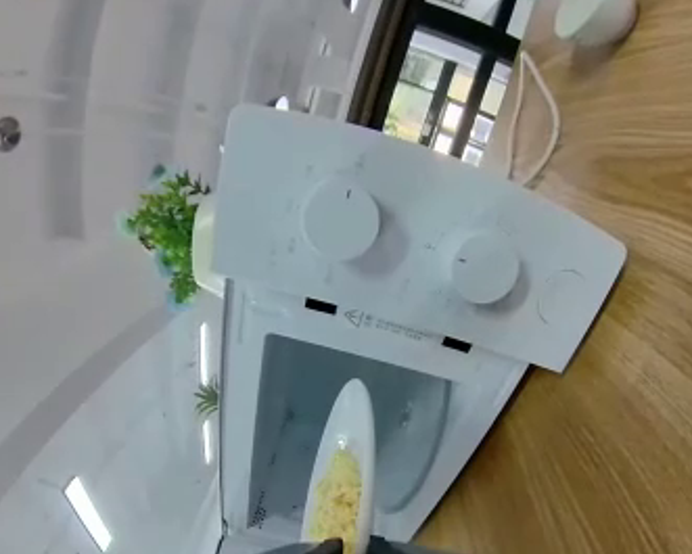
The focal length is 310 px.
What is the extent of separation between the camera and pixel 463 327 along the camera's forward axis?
181 millimetres

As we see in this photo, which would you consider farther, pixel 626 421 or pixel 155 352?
pixel 155 352

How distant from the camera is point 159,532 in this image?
2.903m

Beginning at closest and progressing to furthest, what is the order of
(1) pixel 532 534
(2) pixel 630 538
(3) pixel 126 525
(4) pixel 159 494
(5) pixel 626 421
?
(2) pixel 630 538 < (5) pixel 626 421 < (1) pixel 532 534 < (3) pixel 126 525 < (4) pixel 159 494

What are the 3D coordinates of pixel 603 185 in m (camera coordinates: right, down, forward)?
(0.190, -0.083, 0.209)

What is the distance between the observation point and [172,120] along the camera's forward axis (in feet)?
11.190

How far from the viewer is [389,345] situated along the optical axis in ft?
0.730

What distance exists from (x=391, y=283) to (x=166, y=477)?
15.120ft

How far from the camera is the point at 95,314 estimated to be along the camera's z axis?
1699 mm

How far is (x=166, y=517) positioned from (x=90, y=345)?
3374 mm

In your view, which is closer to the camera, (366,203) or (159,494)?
(366,203)

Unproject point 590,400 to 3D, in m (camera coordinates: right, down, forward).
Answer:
(0.153, 0.066, 0.154)

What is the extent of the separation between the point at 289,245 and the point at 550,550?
243mm

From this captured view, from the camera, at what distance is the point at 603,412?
0.460 ft

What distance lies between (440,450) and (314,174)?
0.237 m

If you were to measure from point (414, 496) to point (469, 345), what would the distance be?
0.169m

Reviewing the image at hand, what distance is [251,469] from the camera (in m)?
0.269

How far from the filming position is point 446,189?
0.531ft

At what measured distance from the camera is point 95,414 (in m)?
2.381

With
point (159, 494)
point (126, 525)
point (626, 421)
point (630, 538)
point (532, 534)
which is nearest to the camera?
point (630, 538)

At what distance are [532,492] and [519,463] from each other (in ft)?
0.094

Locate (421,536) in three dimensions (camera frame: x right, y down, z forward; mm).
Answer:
(92, 305, 285)

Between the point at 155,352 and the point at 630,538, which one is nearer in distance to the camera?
the point at 630,538
